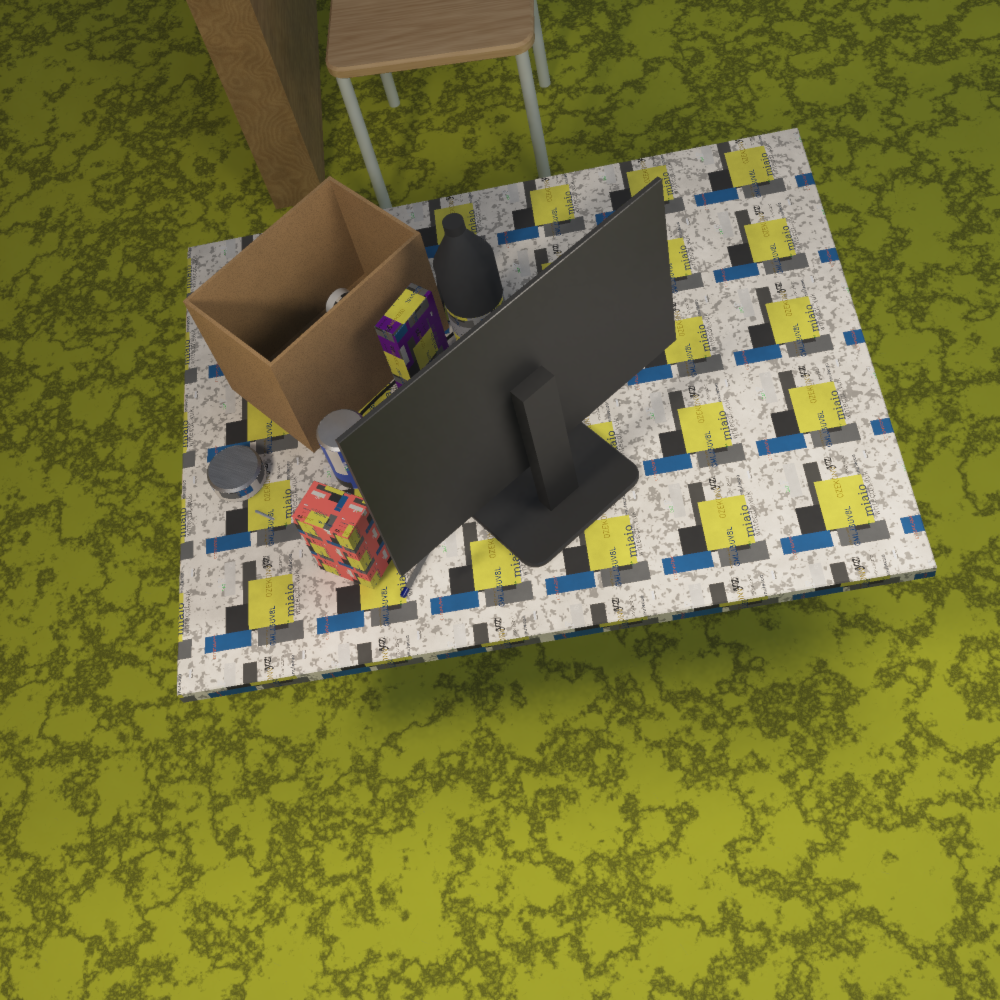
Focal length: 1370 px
Prompt: How far back from the lens is the can at (x=236, y=473)?
Response: 2.05 m

Prompt: Are the camera and the box at (x=341, y=534) separated by more than 1 m? Write 1 for yes and 0 for no.
Response: 1

Prompt: What's the z-distance of the monitor at (x=523, y=402) from the camera?
Response: 1.73 m

